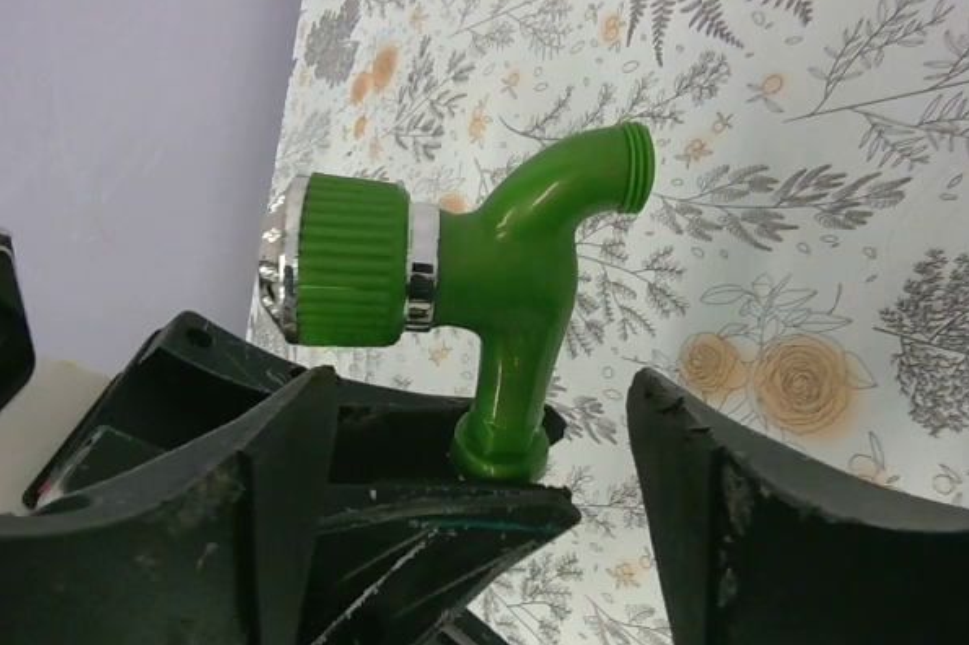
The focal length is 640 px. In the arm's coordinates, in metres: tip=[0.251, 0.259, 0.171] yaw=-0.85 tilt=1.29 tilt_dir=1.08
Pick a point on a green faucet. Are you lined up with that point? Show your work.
Green faucet: at (365, 266)
Where the gripper would land if it went straight down: (512, 388)
Offset right in the picture ~ 0.009 m (as if seen from straight overhead; perspective puts the point's pixel left of the landing spot)
Offset up in the picture ~ 0.020 m
Picture right, in the arm's axes = (cos(yaw), sin(yaw)) = (cos(-0.85), sin(-0.85)) = (0.660, -0.751)
Picture up, in the arm's axes = (-sin(yaw), cos(yaw)) = (0.751, 0.660)
Move = offset right * picture right + offset up * picture up = 0.009 * (0.660, -0.751) + 0.020 * (0.751, 0.660) = (0.021, 0.006) m
Goal = tip + move = (0.251, 0.259) + (0.021, 0.006) = (0.272, 0.265) m
Length of the move = sqrt(0.021**2 + 0.006**2) = 0.022 m
Lined up (within 0.02 m)? 0.022 >= 0.02, so no
